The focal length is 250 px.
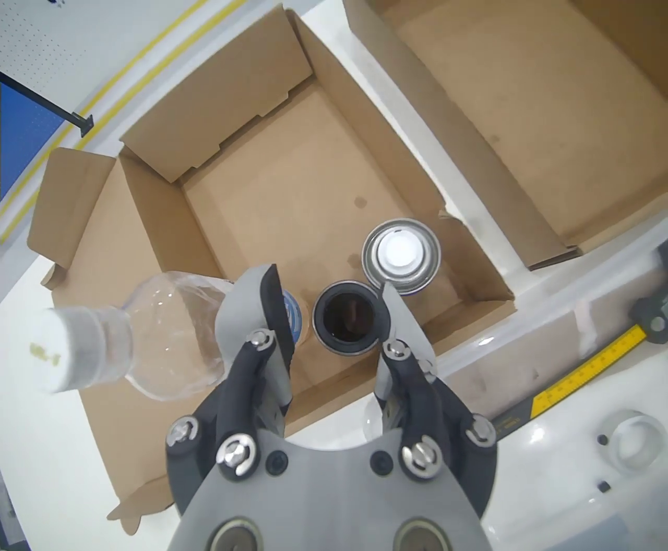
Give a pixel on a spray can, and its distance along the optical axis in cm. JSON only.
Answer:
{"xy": [401, 254], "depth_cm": 12.9}

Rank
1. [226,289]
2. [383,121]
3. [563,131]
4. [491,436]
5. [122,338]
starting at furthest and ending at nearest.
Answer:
[563,131] > [383,121] > [226,289] > [122,338] > [491,436]

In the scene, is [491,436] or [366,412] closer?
[491,436]

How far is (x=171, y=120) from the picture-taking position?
24.1 cm

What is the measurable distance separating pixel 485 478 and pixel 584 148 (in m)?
0.284

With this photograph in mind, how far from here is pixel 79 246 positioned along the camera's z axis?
1.006 ft

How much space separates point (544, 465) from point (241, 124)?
432 mm

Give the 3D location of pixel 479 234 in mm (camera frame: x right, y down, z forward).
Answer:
(132, -46, 217)

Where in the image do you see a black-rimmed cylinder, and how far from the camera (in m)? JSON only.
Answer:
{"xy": [346, 323], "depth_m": 0.181}

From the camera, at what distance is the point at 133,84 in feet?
5.118

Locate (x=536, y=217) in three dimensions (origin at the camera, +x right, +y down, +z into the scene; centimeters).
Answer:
(13.2, -4.4, 15.3)

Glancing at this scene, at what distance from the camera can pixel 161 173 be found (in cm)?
27.4

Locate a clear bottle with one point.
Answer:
(167, 334)

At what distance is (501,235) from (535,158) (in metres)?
0.076

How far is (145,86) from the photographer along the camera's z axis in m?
1.528

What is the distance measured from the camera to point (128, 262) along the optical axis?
0.800ft

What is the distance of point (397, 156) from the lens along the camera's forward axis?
0.622 feet

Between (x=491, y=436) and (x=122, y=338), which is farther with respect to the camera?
(x=122, y=338)

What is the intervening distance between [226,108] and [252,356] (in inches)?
10.94

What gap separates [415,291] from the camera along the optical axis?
136mm
